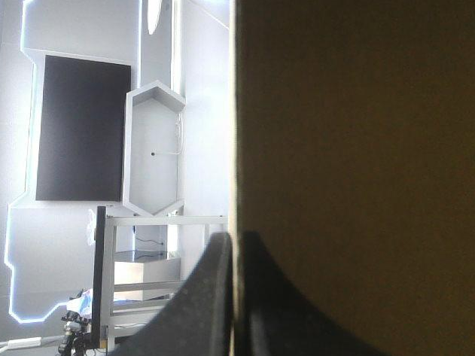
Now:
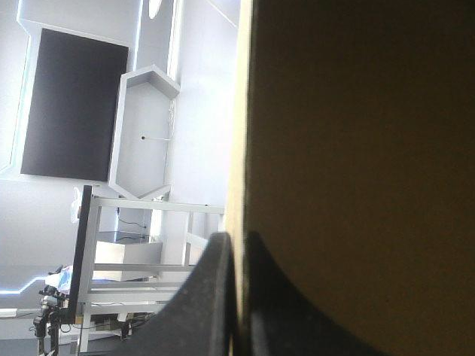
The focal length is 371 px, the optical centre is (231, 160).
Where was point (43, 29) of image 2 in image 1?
[47, 56]
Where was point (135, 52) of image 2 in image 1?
[138, 69]
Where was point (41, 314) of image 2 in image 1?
[65, 341]
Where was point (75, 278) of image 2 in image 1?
[96, 301]
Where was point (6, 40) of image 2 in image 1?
[11, 70]
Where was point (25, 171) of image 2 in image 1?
[39, 197]
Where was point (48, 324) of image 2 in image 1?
[73, 351]
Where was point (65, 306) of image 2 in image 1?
[88, 331]
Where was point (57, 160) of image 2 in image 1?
[70, 184]
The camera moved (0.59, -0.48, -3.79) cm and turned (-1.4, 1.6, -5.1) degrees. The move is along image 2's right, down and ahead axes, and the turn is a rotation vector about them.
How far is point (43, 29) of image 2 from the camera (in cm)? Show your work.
In image 1: (47, 56)
Lens distortion: small
Corrected for the turn = (47, 56) rotated by (1.4, -1.6, 5.1) degrees = (43, 28)
Shift in y = 28 − 29 = -1 px, too small to triangulate
Depth by eye ≈ 483.7 cm
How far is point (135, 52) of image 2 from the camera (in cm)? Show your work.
In image 1: (138, 69)
Lens distortion: small
Corrected for the turn = (138, 69) rotated by (1.4, -1.6, 5.1) degrees = (135, 50)
Shift in y = 50 − 52 = -2 px, too small to triangulate
Depth by eye ≈ 517.7 cm
